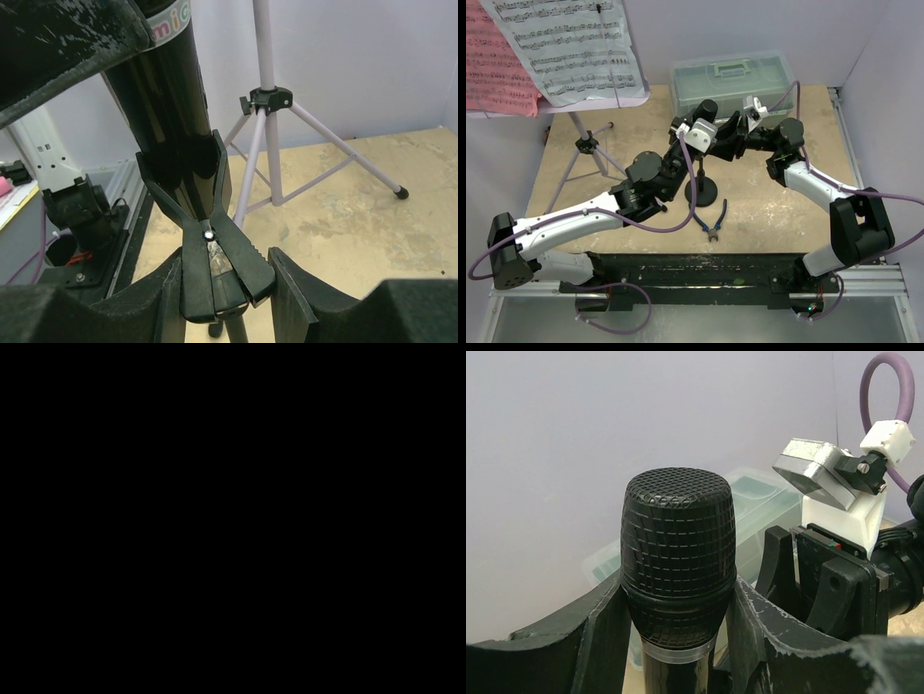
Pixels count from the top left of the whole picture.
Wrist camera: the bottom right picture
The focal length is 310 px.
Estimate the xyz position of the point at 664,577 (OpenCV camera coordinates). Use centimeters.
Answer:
(-0.9, 1.7, 9.4)

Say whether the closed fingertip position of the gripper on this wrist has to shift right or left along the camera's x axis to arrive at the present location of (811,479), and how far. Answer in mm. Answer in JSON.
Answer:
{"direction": "right", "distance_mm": 71}

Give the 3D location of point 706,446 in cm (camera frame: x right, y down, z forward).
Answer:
(2.4, -16.6, 67.4)

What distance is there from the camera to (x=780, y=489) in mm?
559

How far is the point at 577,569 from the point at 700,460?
0.360m

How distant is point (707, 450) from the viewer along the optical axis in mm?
677

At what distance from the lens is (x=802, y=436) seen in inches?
30.30

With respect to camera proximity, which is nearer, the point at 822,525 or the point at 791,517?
the point at 822,525

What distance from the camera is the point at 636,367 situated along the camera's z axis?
1.832 ft

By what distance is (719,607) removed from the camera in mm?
108

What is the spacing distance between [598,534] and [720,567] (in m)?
0.598

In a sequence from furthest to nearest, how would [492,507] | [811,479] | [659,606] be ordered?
[492,507], [811,479], [659,606]

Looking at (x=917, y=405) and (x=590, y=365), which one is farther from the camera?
(x=917, y=405)

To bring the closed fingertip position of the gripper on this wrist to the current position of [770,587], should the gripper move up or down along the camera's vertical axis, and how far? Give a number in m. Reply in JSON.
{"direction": "down", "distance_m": 0.022}

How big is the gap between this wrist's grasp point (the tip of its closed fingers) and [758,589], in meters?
0.108

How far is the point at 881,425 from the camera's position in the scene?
15.9 cm

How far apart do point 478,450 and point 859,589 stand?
0.594 metres

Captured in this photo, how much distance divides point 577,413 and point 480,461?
183 millimetres

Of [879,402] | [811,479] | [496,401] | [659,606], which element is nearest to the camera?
[659,606]

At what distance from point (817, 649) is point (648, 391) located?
1.963 ft

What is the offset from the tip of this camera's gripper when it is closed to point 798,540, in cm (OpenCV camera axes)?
(7.9, -1.2, 6.8)

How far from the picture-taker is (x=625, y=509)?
9.6cm

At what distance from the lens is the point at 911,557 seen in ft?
0.662

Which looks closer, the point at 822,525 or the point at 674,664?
the point at 674,664

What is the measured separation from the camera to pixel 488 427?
509mm

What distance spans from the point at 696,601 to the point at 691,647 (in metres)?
0.023

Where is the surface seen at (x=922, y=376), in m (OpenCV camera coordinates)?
(0.417, -0.269, 0.560)
